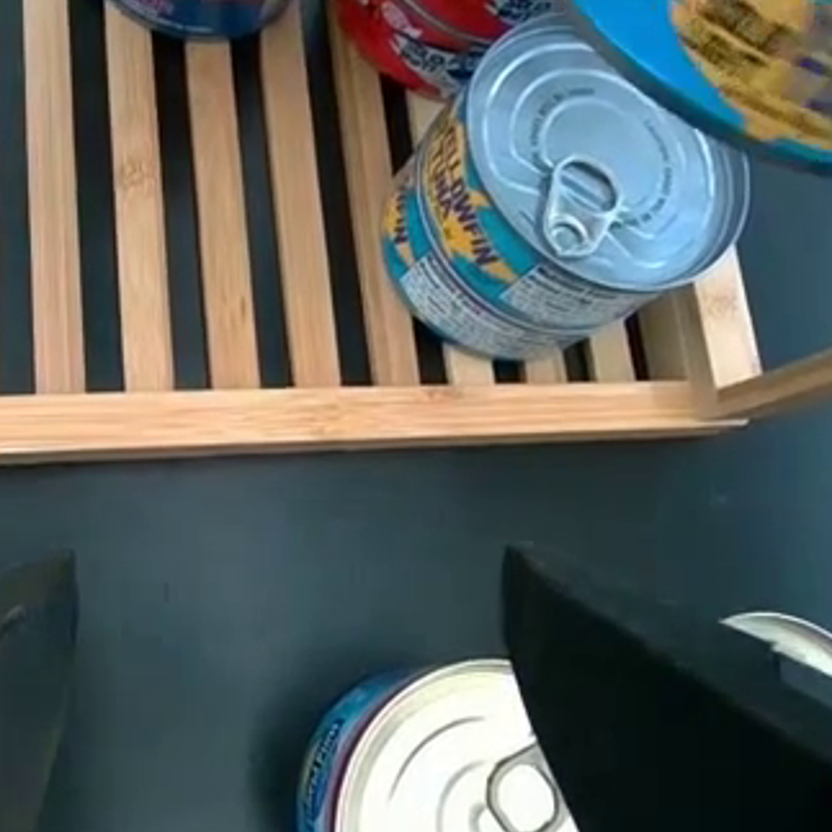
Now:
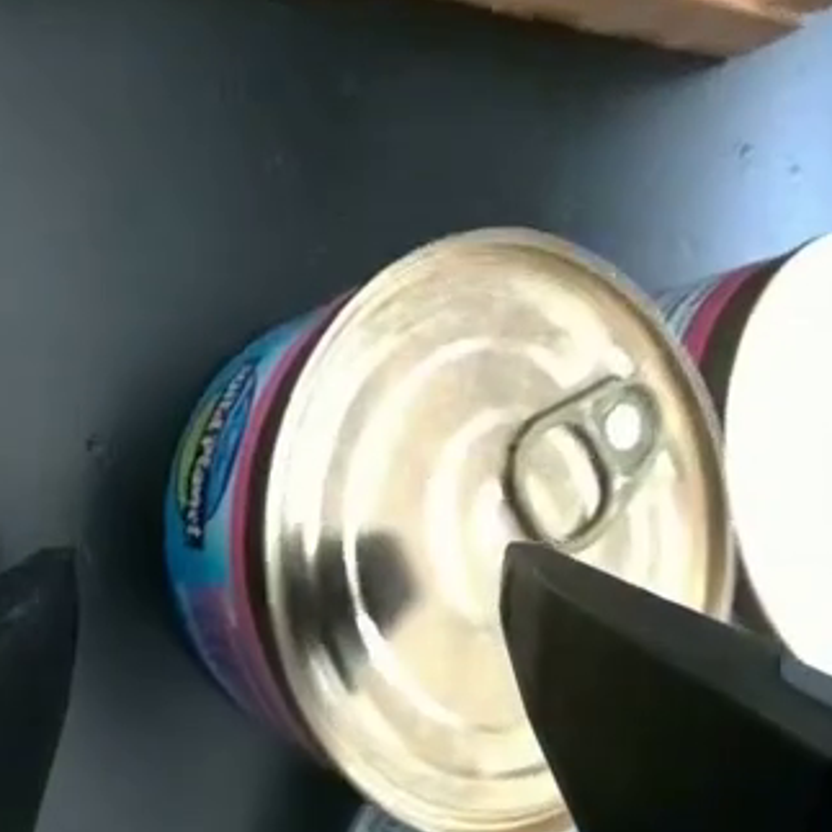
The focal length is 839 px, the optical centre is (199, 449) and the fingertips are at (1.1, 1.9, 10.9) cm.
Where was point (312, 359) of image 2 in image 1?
[359, 746]
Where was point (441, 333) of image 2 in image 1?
[444, 718]
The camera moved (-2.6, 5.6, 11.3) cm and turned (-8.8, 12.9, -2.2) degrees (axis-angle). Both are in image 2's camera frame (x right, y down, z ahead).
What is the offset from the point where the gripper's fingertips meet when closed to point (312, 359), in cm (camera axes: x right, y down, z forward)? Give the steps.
In image 1: (359, 746)
Lens distortion: small
Without the rotation = (359, 746) rotated by (8.8, -12.9, 2.2) degrees = (157, 606)
Disparity in y = 606 - 359 = 247 px
Pixels from centre = 606 - 449 = 157 px
Depth = (focal length * move down - pixels from centre * move ahead) / disparity = (839 * 5.6 - 157 * 11.3) / 247 = (4698.4 - 1774.1) / 247 = 2924.3 / 247 = 11.8 cm
Right of the camera = (x - centre x) * depth / focal length = (312 - 199) * 11.8 / 839 = 1.6 cm
Down from the camera = (y - centre y) * depth / focal length = (359 - 449) * 11.8 / 839 = -1.3 cm
Offset = (right, down, depth) - fingertips = (1.6, -1.3, 11.8) - (1.1, 1.9, 10.9) = (0.5, -3.2, 0.9) cm
If I closed now, would that point be between the fingertips? no
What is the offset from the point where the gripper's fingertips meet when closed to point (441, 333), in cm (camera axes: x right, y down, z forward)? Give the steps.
In image 1: (444, 718)
Lens distortion: small
Without the rotation = (444, 718) rotated by (8.8, -12.9, 2.2) degrees = (236, 579)
Disparity in y = 579 - 333 = 246 px
Pixels from centre = 579 - 449 = 130 px
Depth = (focal length * move down - pixels from centre * move ahead) / disparity = (839 * 5.6 - 130 * 11.3) / 246 = (4698.4 - 1469) / 246 = 3229.4 / 246 = 13.1 cm
Right of the camera = (x - centre x) * depth / focal length = (441 - 199) * 13.1 / 839 = 3.8 cm
Down from the camera = (y - centre y) * depth / focal length = (333 - 449) * 13.1 / 839 = -1.8 cm
Offset = (right, down, depth) - fingertips = (3.8, -1.8, 13.1) - (1.1, 1.9, 10.9) = (2.7, -3.7, 2.2) cm
If I closed now, would that point be between the fingertips? no
